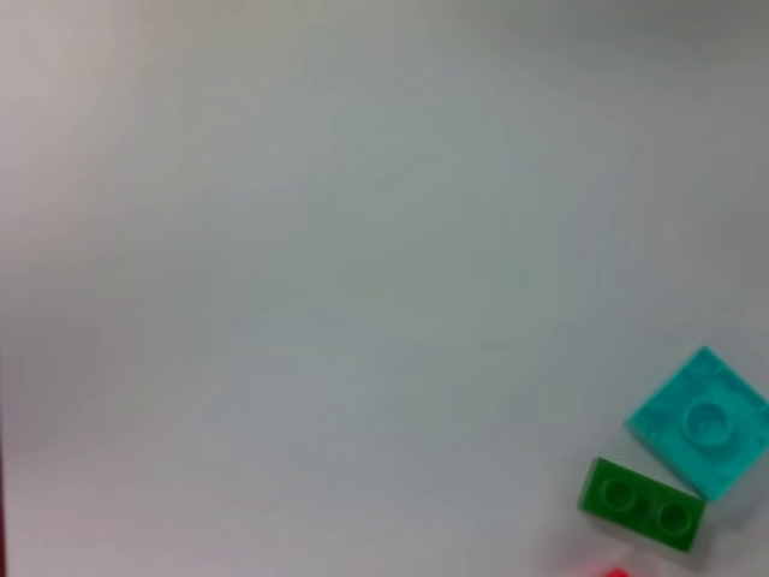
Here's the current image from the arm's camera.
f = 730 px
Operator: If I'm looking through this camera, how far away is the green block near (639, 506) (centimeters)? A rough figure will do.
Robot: 21 centimeters.
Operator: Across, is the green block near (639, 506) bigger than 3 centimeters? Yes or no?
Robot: No.
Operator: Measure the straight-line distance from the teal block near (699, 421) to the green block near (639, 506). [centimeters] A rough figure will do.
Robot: 3 centimeters.
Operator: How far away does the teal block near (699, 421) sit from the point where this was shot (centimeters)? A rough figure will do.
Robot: 21 centimeters.
